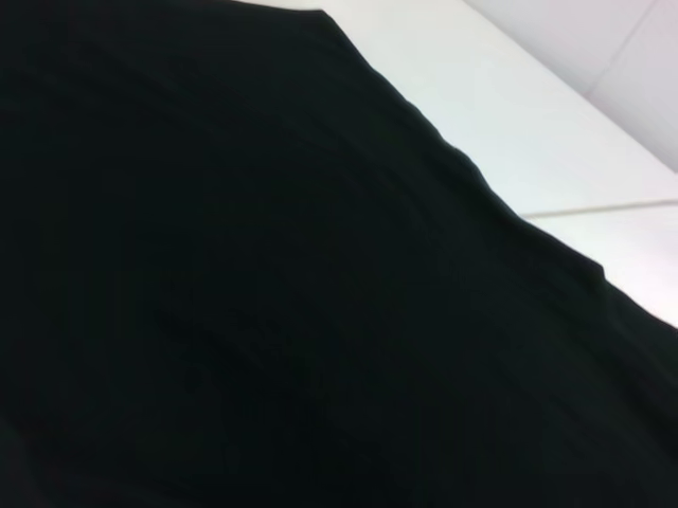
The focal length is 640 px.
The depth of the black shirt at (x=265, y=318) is 34.6 cm.
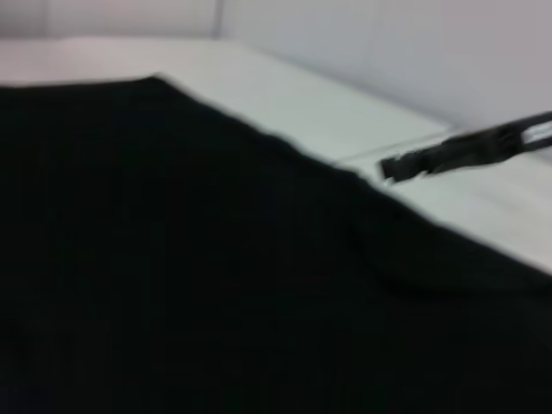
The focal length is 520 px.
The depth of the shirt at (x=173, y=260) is 40.7 cm.
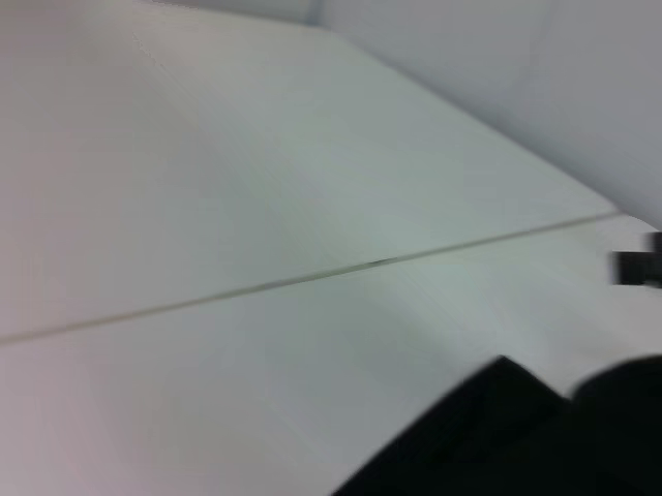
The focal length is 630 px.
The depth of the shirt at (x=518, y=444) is 34.0 cm.
